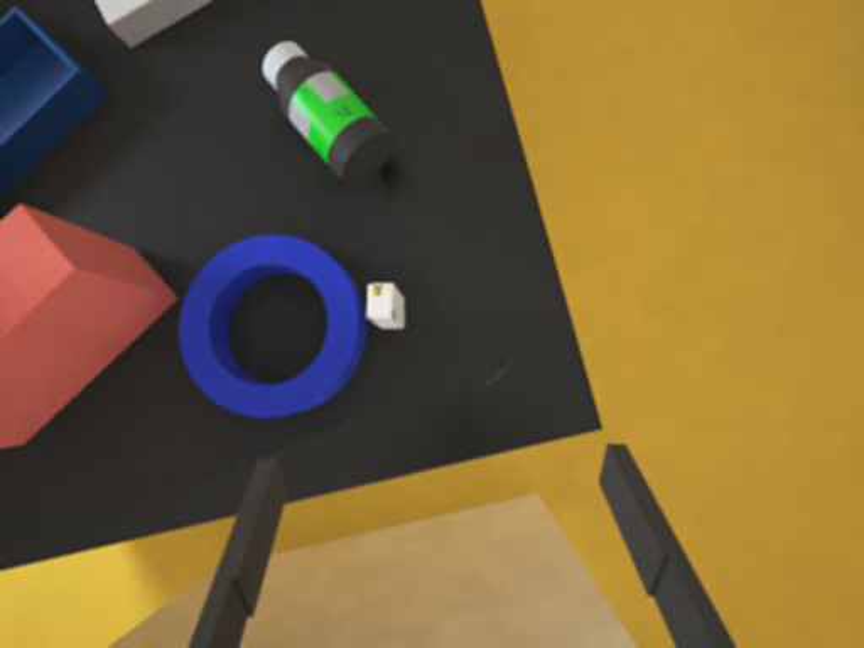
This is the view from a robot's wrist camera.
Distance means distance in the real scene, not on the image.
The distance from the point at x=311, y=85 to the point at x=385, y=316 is 153 millimetres.
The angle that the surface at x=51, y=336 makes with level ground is 90 degrees.
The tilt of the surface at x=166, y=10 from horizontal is 90 degrees.
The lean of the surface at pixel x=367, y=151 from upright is 1 degree.
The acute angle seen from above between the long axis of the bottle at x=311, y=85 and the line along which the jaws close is 52 degrees.
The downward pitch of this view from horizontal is 82 degrees.
